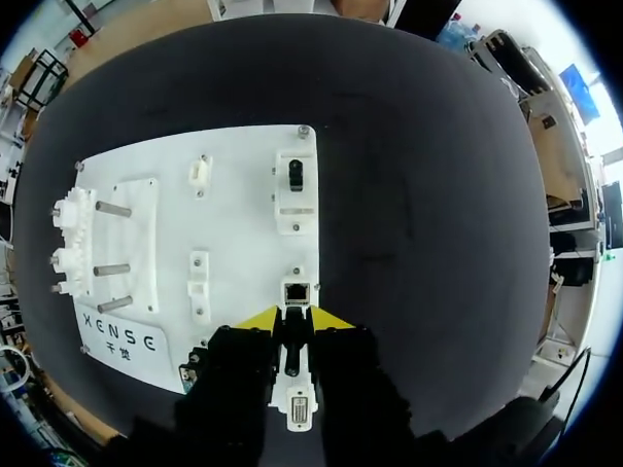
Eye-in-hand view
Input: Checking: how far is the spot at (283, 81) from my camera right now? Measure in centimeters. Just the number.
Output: 18.1
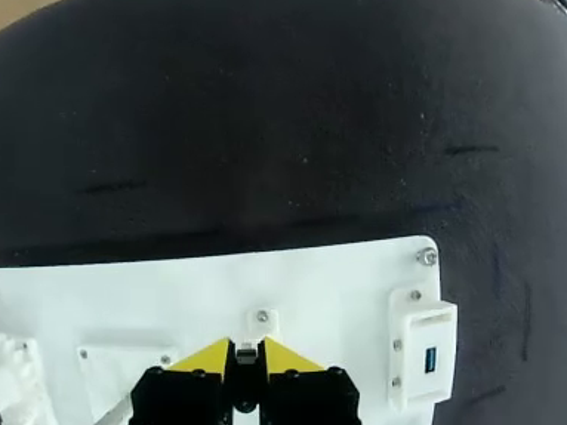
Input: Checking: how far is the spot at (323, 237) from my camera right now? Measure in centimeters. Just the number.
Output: 15.7
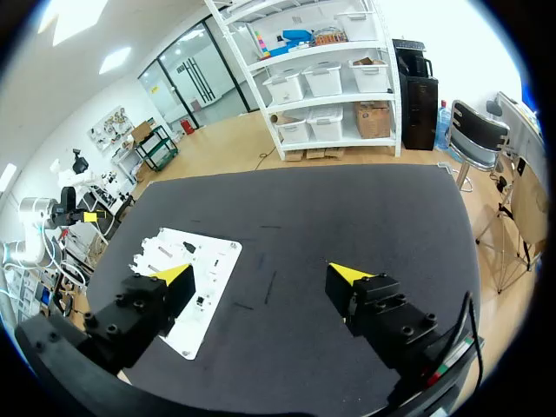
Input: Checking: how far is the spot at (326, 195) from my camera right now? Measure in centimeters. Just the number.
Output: 36.8
